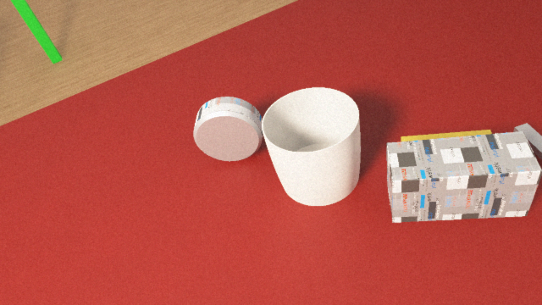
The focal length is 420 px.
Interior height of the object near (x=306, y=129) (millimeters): 83
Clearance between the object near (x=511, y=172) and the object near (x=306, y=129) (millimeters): 28
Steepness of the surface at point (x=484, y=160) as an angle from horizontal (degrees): 0
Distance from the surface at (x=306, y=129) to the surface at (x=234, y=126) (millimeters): 88
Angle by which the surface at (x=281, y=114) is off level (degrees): 89
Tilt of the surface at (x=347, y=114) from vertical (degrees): 1
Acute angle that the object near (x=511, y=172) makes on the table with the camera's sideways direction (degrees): 5
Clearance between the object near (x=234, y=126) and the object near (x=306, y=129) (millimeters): 27
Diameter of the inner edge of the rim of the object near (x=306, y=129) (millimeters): 100
